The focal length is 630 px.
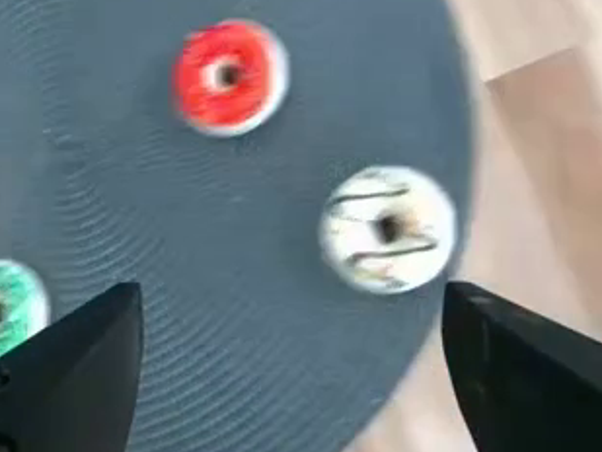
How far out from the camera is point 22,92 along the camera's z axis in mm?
307

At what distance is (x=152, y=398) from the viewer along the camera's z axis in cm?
28.0

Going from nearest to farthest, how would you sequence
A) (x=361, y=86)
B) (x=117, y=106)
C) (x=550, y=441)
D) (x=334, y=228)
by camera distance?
(x=550, y=441) → (x=334, y=228) → (x=361, y=86) → (x=117, y=106)

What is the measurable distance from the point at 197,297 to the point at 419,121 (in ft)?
0.396

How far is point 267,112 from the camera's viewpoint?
0.882 ft

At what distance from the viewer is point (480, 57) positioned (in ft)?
0.865

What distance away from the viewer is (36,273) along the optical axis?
297 millimetres

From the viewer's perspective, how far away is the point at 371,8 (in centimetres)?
27.4

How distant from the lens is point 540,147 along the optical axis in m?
0.257

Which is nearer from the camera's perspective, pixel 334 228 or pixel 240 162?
pixel 334 228

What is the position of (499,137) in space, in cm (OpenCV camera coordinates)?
(7.8, -3.6, 26.0)

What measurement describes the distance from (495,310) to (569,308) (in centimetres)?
17.1

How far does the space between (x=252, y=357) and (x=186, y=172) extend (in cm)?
8.7

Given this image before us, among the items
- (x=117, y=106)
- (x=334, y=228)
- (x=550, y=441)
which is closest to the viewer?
(x=550, y=441)

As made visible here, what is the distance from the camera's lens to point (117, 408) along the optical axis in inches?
3.52

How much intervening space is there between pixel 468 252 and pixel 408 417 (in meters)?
0.069

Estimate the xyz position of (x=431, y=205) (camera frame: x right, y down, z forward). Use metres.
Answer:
(0.048, -0.008, 0.245)

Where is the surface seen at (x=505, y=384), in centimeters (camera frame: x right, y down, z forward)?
(2.7, 2.1, 8.9)

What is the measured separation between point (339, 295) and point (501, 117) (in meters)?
0.096

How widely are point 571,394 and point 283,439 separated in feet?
0.681

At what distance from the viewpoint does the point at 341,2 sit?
276mm

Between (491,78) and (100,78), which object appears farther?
(100,78)
